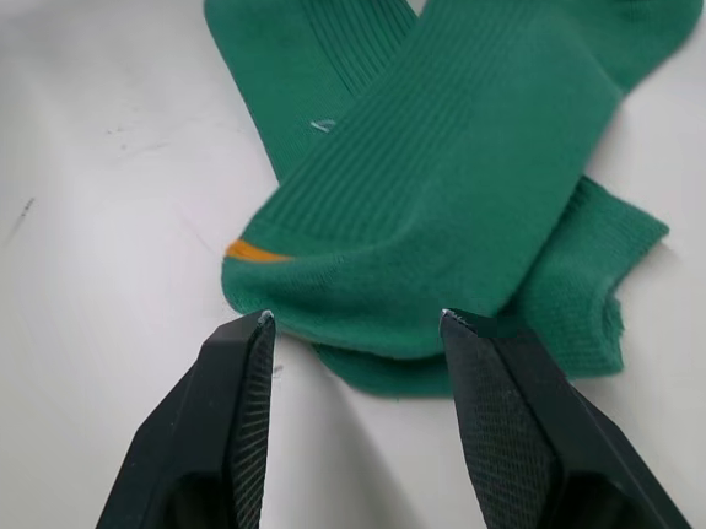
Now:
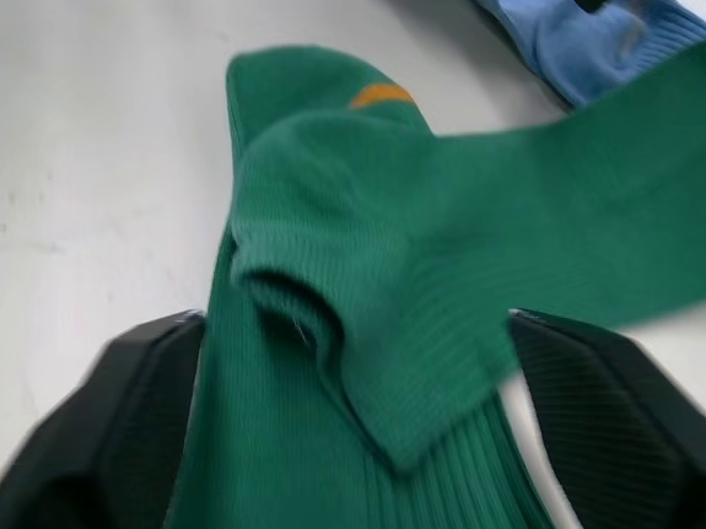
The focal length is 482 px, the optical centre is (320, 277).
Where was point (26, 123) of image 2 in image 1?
[108, 81]
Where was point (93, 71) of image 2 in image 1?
[133, 35]
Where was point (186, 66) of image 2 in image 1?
[191, 5]
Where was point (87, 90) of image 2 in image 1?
[135, 47]
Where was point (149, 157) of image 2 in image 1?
[195, 66]
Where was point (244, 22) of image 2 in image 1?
out of view
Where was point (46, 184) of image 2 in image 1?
[139, 107]
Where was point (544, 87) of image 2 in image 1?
out of view
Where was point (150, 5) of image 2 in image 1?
out of view
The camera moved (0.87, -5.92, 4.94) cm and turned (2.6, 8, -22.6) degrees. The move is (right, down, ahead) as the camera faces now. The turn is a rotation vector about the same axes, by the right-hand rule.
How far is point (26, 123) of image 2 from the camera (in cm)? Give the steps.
In image 1: (108, 81)
Lens distortion: small
Without the rotation = (108, 81) rotated by (-2.6, -8, 22.6) degrees = (124, 13)
Parallax in y = 13 − 123 = -110 px
Pixels from centre = 13 − 277 = -264 px
Depth = (focal length × move down − pixels from centre × move ahead) ÷ parallax = (482 × (-5.92) − (-264) × 4.94) ÷ (-110) = (-2853.44 − (-1304.16)) ÷ (-110) = -1549.28 ÷ (-110) = 14.1 cm
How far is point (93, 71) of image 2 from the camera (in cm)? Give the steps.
In image 1: (133, 35)
Lens distortion: small
Without the rotation = (133, 35) rotated by (-2.6, -8, 22.6) degrees = (168, -17)
Parallax in y = -17 − 71 = -88 px
Pixels from centre = -17 − 277 = -294 px
Depth = (focal length × move down − pixels from centre × move ahead) ÷ parallax = (482 × (-5.92) − (-294) × 4.94) ÷ (-88) = (-2853.44 − (-1452.36)) ÷ (-88) = -1401.08 ÷ (-88) = 15.9 cm
